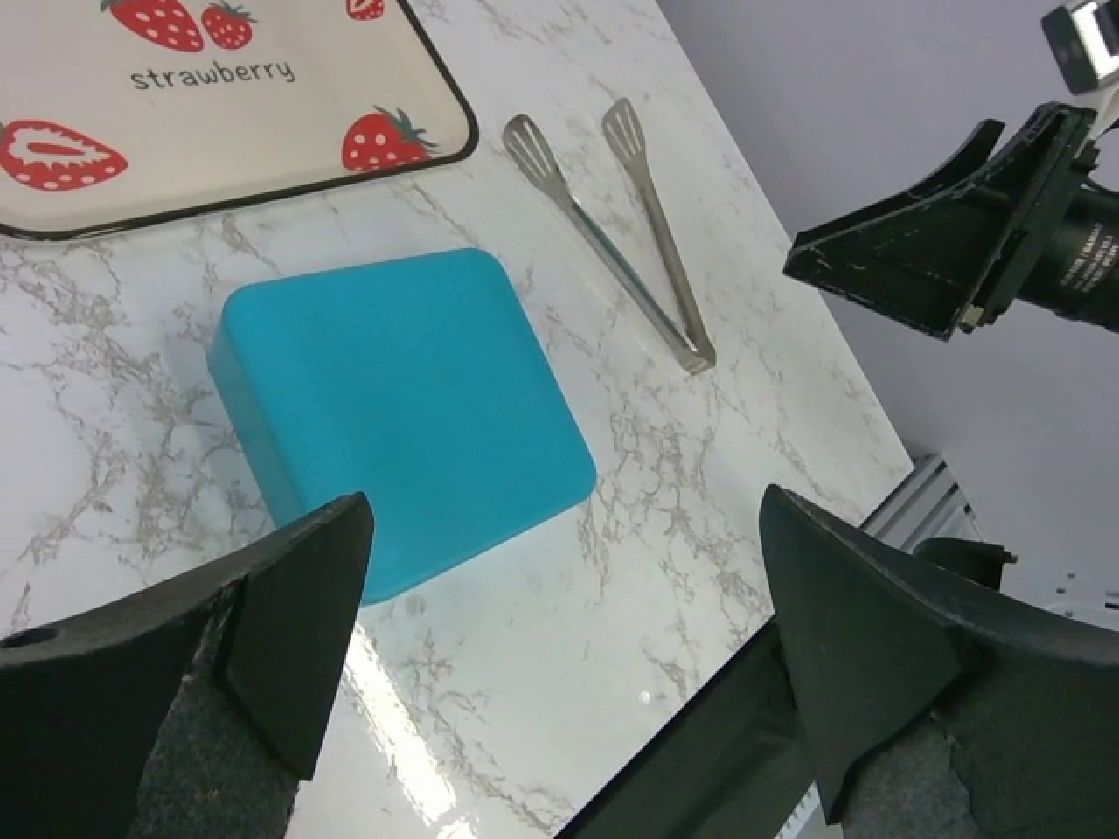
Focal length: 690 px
Can you tell whether the teal box at (394,383) is broader than 10 centimetres? Yes.
How far is the teal box at (394,383) from where the picture was taken? Give it in cm. Around 38.9 centimetres.
Compute the depth of the white strawberry-printed tray at (149,112) in camera coordinates. Give it in cm. Around 42.8 centimetres.
how far the white strawberry-printed tray at (149,112) from the teal box at (394,383)
Give it in cm. Around 24.3 centimetres.
